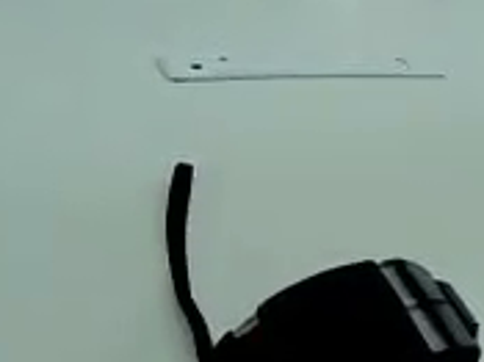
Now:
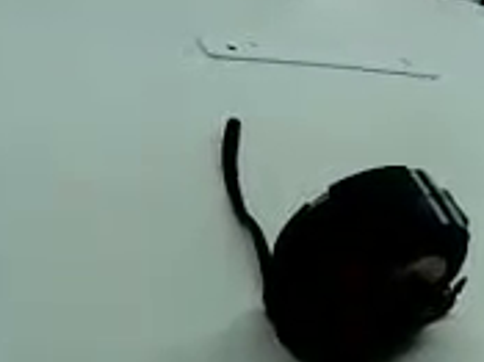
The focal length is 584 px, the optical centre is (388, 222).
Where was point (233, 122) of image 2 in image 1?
[184, 169]
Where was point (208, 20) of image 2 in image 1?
[177, 34]
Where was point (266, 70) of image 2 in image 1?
[238, 88]
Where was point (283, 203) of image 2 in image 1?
[245, 266]
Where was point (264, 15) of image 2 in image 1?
[242, 21]
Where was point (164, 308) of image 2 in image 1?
out of view
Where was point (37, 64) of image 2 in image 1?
out of view
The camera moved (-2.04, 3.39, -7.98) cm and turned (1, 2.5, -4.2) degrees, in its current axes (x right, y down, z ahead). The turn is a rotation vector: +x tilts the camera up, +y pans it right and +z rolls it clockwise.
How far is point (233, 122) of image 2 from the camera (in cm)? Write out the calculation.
Match in image 1: (184, 169)
Lens distortion: too large to triangulate
Depth by eye ≈ 41.1 cm
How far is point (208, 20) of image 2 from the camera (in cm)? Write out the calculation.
Match in image 1: (177, 34)
Lens distortion: too large to triangulate
Depth by eye ≈ 63.3 cm
